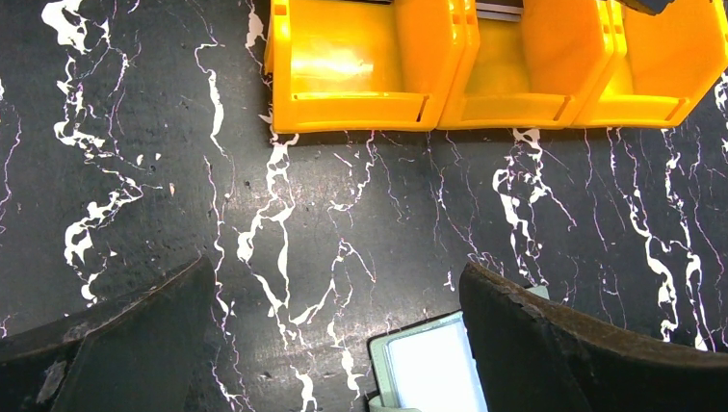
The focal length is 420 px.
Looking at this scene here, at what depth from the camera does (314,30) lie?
0.323 meters

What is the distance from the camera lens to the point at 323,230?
306mm

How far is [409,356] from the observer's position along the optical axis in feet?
1.011

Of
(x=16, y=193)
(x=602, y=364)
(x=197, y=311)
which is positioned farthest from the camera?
(x=16, y=193)

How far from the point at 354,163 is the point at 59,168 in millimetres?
201

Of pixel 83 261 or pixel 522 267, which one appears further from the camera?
pixel 522 267

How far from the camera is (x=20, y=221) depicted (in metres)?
0.247

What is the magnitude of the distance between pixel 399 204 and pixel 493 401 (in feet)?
0.715

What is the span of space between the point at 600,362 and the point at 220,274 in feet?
0.827

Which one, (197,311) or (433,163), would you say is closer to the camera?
(197,311)

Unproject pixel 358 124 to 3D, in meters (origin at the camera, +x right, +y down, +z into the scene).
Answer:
(-0.004, -0.056, 0.288)

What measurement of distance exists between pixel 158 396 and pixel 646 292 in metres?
0.427

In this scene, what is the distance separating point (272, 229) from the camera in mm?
295

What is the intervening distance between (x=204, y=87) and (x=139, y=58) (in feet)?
0.156

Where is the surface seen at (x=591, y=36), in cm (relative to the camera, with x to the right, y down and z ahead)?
(16.2, -12.1, 30.8)

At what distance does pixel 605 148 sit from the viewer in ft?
1.312

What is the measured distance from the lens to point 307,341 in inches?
11.49

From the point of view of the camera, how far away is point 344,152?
0.320 metres

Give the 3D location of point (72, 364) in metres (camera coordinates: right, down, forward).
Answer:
(-0.051, 0.027, 0.068)

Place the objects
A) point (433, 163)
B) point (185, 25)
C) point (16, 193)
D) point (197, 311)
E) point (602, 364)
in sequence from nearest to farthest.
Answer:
point (602, 364), point (197, 311), point (16, 193), point (185, 25), point (433, 163)

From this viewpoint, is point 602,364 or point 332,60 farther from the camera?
point 332,60

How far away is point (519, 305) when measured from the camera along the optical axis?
0.336 feet

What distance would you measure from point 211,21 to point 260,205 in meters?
0.140
